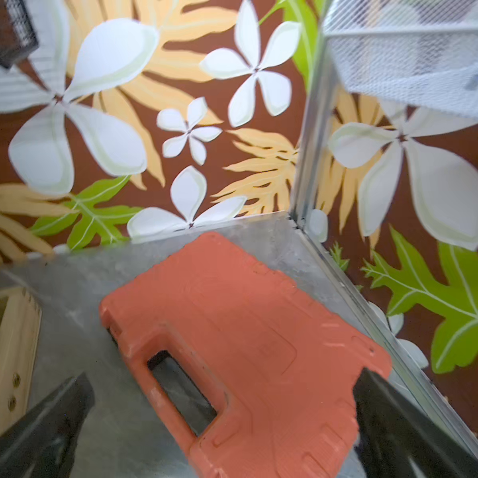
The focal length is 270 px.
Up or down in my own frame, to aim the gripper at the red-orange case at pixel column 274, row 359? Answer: down
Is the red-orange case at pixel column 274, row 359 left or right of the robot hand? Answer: right
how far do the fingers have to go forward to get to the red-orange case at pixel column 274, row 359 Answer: 5 in
